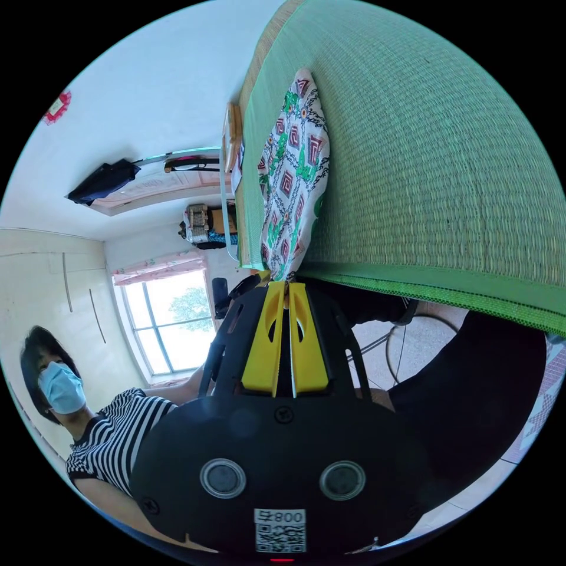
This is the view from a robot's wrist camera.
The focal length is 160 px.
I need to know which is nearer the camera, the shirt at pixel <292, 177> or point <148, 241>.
the shirt at pixel <292, 177>

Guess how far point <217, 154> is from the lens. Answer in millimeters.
around 1220 mm

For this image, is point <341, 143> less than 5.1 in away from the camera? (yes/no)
no

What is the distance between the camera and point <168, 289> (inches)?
around 123.5 in

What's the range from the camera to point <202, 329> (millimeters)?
around 3556 mm

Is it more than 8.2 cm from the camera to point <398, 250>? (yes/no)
yes

